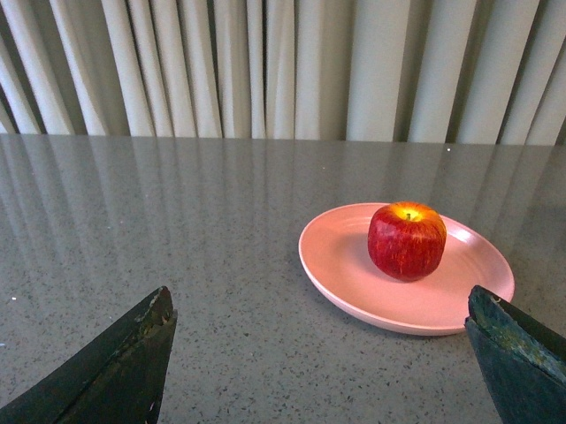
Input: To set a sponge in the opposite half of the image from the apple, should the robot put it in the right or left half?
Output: left
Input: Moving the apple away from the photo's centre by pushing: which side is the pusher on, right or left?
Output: left
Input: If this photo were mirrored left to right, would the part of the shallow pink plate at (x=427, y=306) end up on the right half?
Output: no
